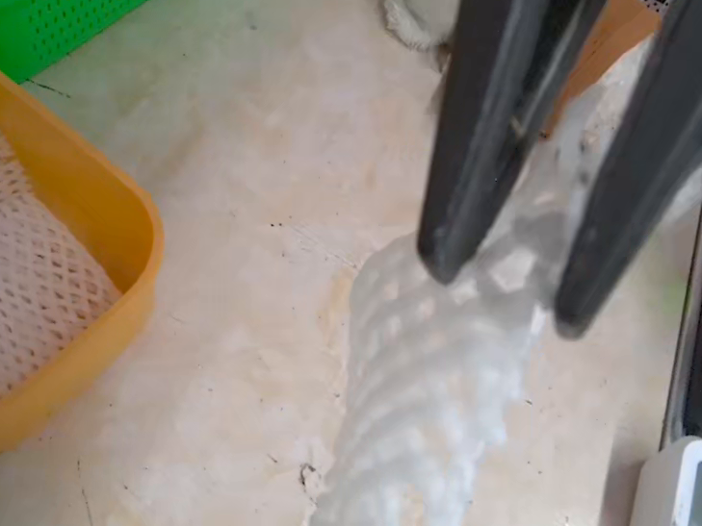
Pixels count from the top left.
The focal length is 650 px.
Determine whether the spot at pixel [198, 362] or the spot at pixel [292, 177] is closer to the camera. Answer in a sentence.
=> Weighing the spot at pixel [198, 362] against the spot at pixel [292, 177] for camera distance, the nearer is the spot at pixel [198, 362].
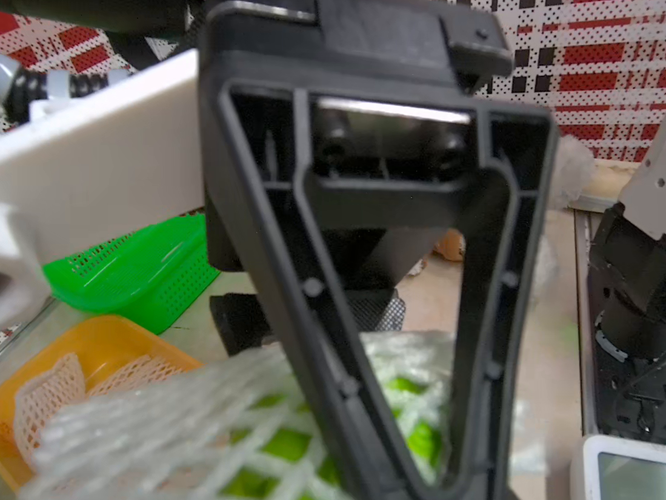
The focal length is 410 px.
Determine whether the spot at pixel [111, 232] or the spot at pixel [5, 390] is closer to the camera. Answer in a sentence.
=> Weighing the spot at pixel [111, 232] against the spot at pixel [5, 390] for camera distance, the nearer is the spot at pixel [111, 232].
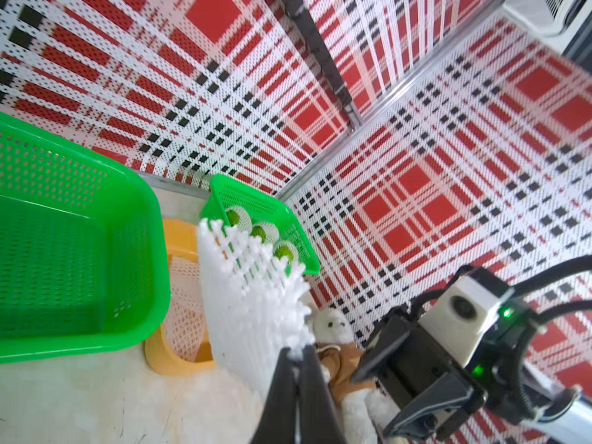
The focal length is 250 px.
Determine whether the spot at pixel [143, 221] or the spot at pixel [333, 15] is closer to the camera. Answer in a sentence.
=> Weighing the spot at pixel [143, 221] against the spot at pixel [333, 15] for camera distance, the nearer is the spot at pixel [143, 221].
